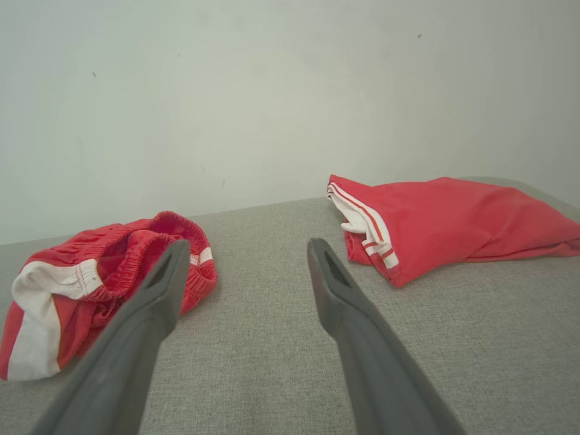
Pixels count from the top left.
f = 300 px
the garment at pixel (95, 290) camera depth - 20.0 centimeters
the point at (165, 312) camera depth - 8.0 centimeters
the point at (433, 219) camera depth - 28.6 centimeters
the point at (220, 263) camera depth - 31.6 centimeters
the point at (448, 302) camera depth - 23.6 centimeters
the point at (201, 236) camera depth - 31.1 centimeters
